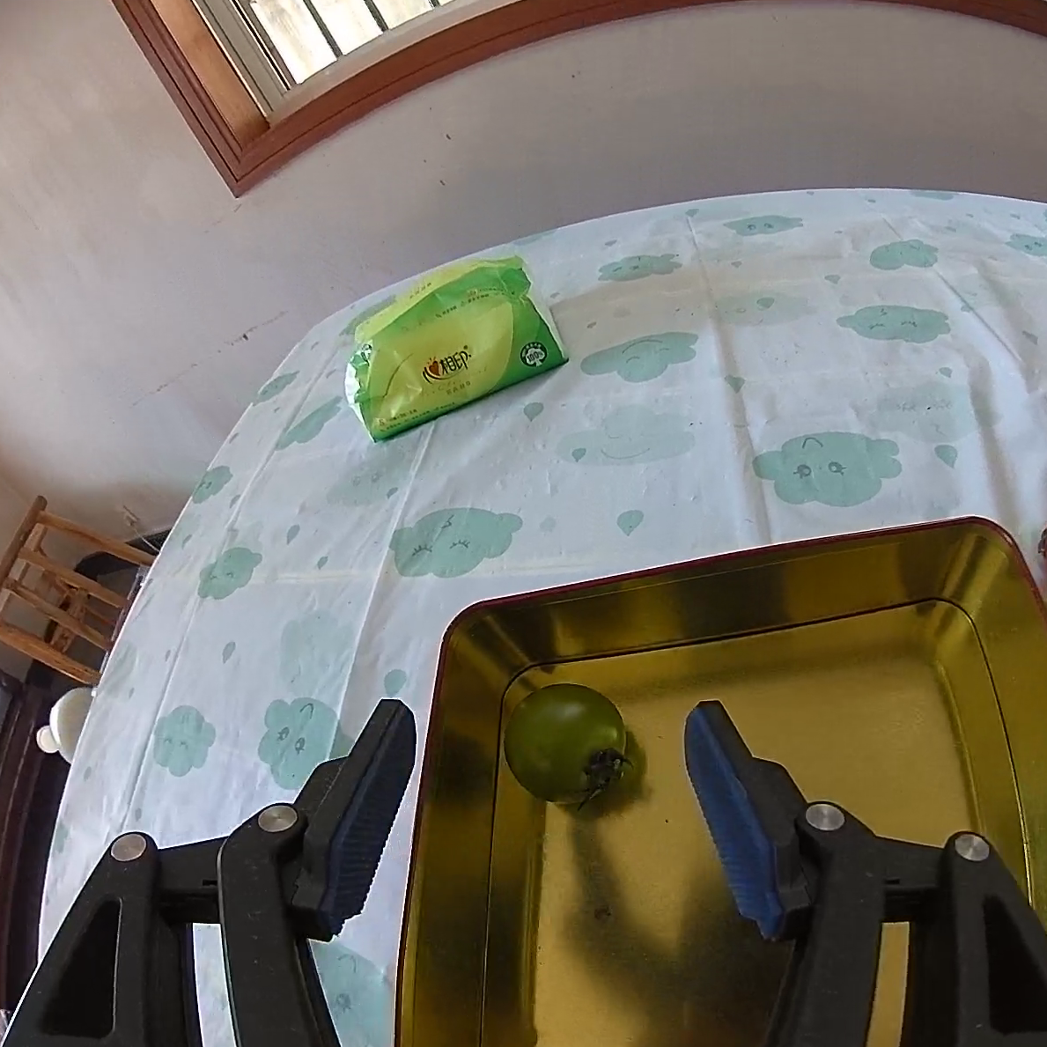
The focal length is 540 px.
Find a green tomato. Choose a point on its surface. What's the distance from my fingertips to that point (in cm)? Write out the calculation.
Where the fingertips would meet: pixel (548, 713), depth ≈ 13.1 cm
Green tomato: pixel (566, 744), depth ≈ 14.8 cm
Ahead = object depth − fingertip depth = 14.8 − 13.1 = 1.7 cm
Right of the fingertips ≈ 0.5 cm
Down from the fingertips ≈ 1.4 cm
Distance = √(ahead² + right² + down²) = √(1.7² + 0.5² + 1.4²) = 2.3 cm
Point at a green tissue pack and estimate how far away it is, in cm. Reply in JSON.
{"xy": [451, 360], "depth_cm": 30.2}
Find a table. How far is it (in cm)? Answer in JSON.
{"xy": [816, 369], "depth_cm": 24.1}
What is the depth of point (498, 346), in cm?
29.4
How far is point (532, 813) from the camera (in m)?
0.170
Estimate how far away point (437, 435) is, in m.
0.316
